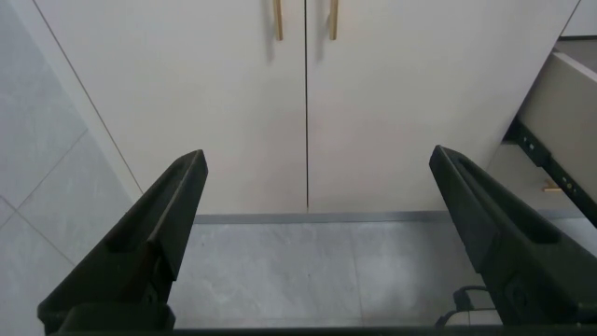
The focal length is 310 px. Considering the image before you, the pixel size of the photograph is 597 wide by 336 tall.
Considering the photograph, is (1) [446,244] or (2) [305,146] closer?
(2) [305,146]

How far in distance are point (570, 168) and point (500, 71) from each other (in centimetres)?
19.6

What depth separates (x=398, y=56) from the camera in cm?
50.5

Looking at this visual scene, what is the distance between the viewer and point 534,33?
47.6 cm

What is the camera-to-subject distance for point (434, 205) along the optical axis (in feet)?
2.608

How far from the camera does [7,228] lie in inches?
17.55

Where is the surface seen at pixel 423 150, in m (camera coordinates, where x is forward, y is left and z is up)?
(0.654, -0.272, 0.044)

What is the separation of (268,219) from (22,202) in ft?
1.953

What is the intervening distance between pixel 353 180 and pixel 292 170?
0.487 feet

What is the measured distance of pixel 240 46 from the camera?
1.620 ft

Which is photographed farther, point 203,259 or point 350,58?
point 203,259

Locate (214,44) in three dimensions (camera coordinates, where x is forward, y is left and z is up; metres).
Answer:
(0.491, 0.136, 0.206)

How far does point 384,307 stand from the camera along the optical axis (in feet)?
2.479

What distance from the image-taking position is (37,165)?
495 millimetres

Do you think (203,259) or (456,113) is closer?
(456,113)

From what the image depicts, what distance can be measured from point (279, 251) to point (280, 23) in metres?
0.630

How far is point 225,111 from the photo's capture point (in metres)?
0.585

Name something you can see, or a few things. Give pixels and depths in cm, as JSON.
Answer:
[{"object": "closed cupboard doors", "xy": [312, 93], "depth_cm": 55.6}]
